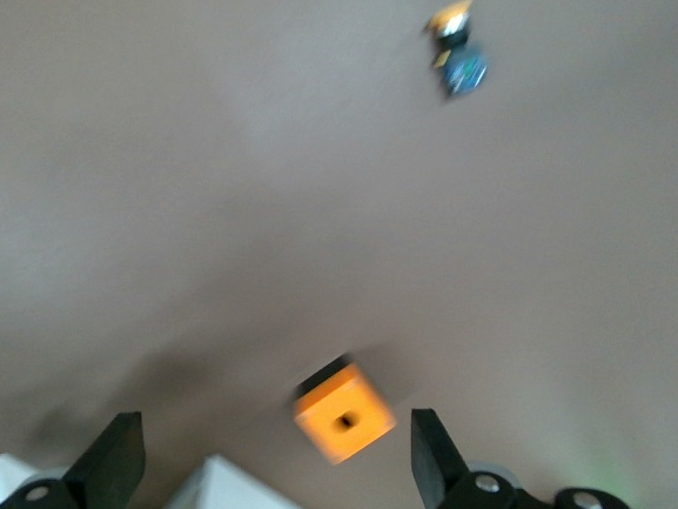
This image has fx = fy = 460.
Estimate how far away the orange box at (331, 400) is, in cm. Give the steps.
True span ≈ 9.9 cm
Endpoints: (312, 375), (365, 445)
Span in pixels = √((365 - 312)² + (445 - 375)²) = 88 px
Depth = focal length × true span / span in pixels = 460 × 9.9 / 88 = 51.8 cm
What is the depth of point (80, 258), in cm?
50.2
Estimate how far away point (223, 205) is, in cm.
49.5
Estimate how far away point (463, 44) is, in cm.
44.8
